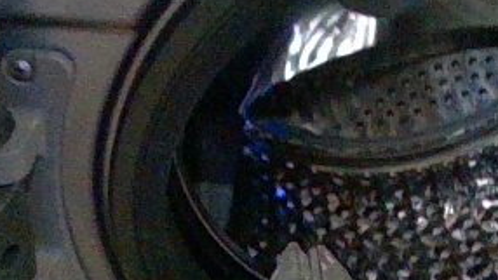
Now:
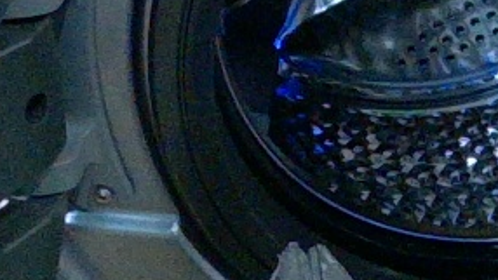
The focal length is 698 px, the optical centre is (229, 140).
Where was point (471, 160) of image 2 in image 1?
[422, 222]
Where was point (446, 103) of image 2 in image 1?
[403, 162]
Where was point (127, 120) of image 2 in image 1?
[91, 247]
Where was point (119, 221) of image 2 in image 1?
out of view
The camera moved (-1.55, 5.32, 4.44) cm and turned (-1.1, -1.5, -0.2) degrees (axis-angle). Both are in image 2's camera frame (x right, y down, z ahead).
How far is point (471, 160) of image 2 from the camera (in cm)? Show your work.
Match in image 1: (422, 222)
Lens distortion: small
With the camera's turn undone = (422, 222) rotated by (1.1, 1.5, 0.2) degrees = (441, 210)
Disparity in y = 210 − 160 = 50 px
Pixels from centre = 210 − 140 = 70 px
Depth = (focal length × move down − pixels from centre × move ahead) / disparity = (698 × 5.32 − 70 × 4.44) / 50 = (3713.36 − 310.8) / 50 = 3402.56 / 50 = 68.1 cm
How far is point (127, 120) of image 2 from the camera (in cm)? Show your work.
Match in image 1: (91, 247)
Lens distortion: small
With the camera's turn undone = (91, 247) rotated by (1.1, 1.5, 0.2) degrees = (110, 232)
Disparity in y = 232 − 120 = 112 px
Pixels from centre = 232 − 140 = 92 px
Depth = (focal length × move down − pixels from centre × move ahead) / disparity = (698 × 5.32 − 92 × 4.44) / 112 = (3713.36 − 408.48) / 112 = 3304.88 / 112 = 29.5 cm
